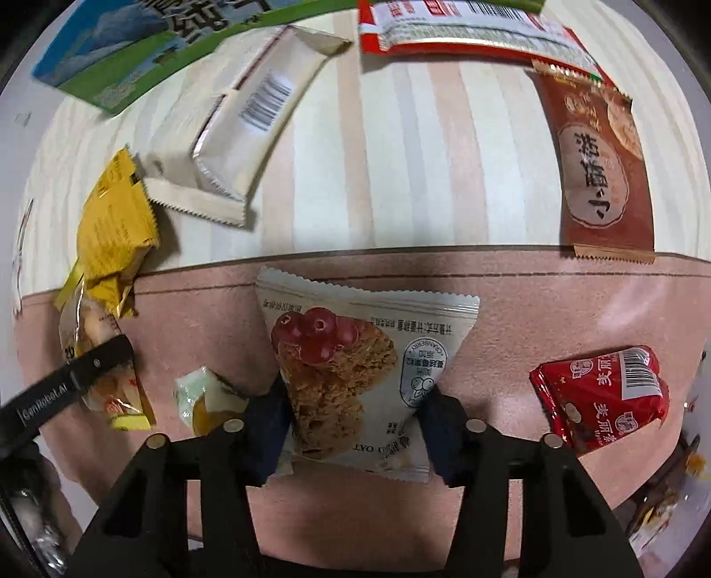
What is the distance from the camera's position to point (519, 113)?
9.5cm

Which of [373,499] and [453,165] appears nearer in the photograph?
[453,165]

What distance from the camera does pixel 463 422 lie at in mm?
78

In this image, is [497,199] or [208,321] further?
[208,321]

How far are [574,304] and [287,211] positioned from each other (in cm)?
14.8

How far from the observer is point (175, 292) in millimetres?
133

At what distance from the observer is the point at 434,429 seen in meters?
0.082

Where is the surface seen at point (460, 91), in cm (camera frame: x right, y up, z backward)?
(5.1, 10.4, -10.0)

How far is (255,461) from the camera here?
0.216ft

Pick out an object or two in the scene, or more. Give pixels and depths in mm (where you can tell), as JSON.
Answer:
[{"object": "oat cranberry cookie pack", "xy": [355, 369], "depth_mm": 93}, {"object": "white wrapper", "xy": [240, 133]}, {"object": "brown biscuit pack", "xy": [599, 164]}, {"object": "small red candy bag", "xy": [609, 395]}, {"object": "long red-white packet", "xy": [467, 31]}, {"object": "small half-open wrapper", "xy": [208, 400]}]

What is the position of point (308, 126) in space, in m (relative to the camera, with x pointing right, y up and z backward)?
(-0.024, 0.085, -0.114)

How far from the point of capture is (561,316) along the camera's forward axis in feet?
0.349

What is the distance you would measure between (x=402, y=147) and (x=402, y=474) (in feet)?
0.481

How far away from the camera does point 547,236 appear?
0.336 feet

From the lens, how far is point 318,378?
0.093m

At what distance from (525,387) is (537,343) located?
0.91 inches

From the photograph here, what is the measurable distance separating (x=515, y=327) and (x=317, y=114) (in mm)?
139
